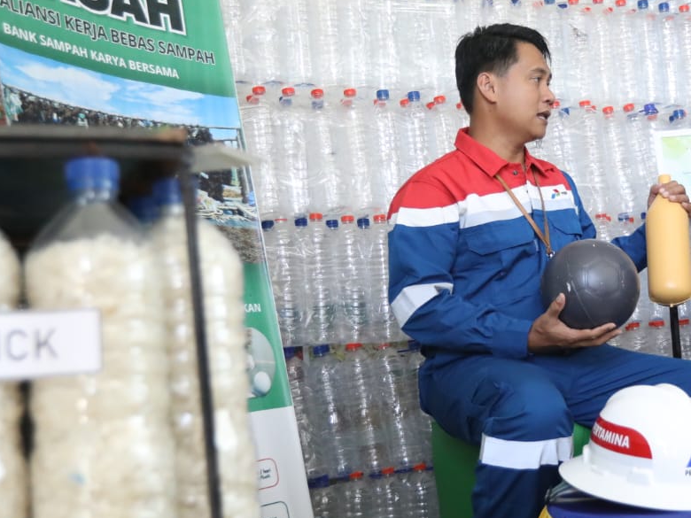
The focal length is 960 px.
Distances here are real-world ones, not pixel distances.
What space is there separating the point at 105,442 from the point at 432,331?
64.9 inches

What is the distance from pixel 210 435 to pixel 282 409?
1.89 meters

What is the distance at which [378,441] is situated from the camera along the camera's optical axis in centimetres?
349

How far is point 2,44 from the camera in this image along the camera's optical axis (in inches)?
101

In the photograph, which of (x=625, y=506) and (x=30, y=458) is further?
(x=625, y=506)

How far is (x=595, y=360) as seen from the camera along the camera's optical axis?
8.94 feet

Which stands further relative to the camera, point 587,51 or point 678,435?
point 587,51

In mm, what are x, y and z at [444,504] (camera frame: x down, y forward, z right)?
(754, 2944, 305)

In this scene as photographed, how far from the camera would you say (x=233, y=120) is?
3096 millimetres

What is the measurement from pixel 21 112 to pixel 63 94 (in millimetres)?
164

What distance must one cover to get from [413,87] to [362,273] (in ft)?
2.48

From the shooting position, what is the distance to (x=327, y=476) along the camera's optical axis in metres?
3.40

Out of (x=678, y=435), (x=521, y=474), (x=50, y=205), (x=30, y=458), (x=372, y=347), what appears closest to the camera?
(x=30, y=458)

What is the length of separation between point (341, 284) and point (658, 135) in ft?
4.12

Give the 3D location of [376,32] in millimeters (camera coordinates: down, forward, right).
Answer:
(-866, 3712, 125)

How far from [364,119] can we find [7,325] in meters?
2.73

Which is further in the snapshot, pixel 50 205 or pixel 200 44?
pixel 200 44

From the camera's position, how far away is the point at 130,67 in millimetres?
2893

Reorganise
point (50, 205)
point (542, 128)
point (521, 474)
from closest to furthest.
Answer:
1. point (50, 205)
2. point (521, 474)
3. point (542, 128)

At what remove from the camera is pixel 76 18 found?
277cm

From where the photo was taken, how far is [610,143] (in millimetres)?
4034

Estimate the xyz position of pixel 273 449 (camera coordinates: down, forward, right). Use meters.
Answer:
(0.56, 2.90, -0.21)

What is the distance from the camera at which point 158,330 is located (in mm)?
1091
